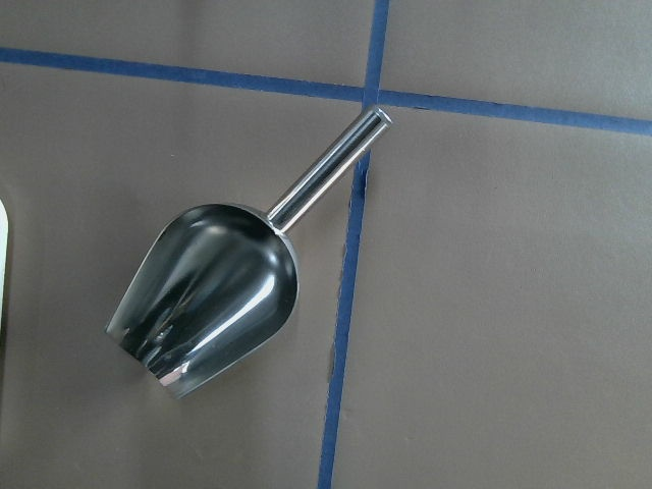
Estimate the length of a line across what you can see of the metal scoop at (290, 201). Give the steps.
Actual size ≈ 23.3 cm
Endpoints: (144, 364), (376, 107)
Size in the image = √((376 - 144)² + (364 - 107)²) = 346 px
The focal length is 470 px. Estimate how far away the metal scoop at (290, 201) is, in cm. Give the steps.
Distance from the camera = focal length · actual size / size in the image = 470 · 23.3 / 346 = 31.7 cm
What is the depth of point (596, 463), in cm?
35.1
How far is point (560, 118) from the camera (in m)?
0.332
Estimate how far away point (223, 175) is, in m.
0.334
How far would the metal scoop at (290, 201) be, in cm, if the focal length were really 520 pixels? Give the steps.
Distance from the camera = focal length · actual size / size in the image = 520 · 23.3 / 346 = 35.0 cm
